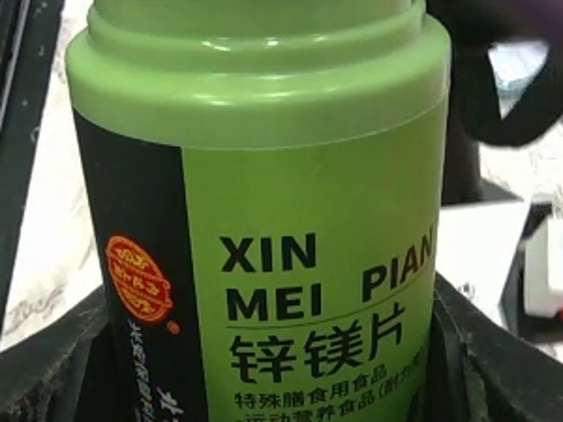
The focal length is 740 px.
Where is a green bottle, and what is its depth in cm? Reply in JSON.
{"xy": [258, 66], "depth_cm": 7.5}
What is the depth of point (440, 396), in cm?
11.0
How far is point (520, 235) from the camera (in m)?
0.183
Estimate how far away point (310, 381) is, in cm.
9.2
